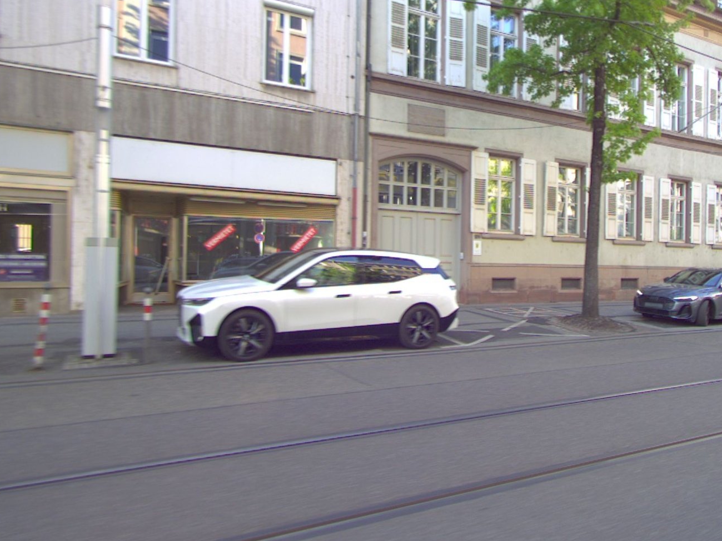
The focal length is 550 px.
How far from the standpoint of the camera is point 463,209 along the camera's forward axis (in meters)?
16.3

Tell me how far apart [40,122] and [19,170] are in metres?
1.03

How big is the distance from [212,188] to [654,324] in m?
11.0

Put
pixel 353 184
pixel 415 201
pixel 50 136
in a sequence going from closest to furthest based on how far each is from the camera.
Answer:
pixel 50 136 < pixel 353 184 < pixel 415 201

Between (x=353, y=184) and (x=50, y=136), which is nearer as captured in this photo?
(x=50, y=136)

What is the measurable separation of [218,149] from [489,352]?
26.9ft

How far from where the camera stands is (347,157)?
14696 mm

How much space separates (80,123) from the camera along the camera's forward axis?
1230 centimetres

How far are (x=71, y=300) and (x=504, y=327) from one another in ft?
30.5

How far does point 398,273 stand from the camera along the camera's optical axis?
9765 millimetres

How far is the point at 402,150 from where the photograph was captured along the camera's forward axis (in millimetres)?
15387

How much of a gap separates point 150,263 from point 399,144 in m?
16.0

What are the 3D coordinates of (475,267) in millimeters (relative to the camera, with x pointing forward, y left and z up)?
(16394, -3504, 84)

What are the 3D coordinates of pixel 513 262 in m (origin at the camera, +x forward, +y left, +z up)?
(16.97, -4.88, 0.25)

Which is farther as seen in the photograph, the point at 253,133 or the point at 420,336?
the point at 253,133

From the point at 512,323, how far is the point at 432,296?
343 centimetres

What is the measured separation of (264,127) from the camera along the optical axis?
45.3ft

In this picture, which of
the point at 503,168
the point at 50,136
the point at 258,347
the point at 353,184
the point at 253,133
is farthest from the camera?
the point at 503,168

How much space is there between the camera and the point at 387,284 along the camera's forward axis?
9.51 m

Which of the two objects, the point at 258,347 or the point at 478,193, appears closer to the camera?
the point at 258,347

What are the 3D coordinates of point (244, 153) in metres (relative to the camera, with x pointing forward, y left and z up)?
(13.69, 2.79, 2.75)

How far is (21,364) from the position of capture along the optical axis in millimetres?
8037

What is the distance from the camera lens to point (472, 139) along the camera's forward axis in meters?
16.3
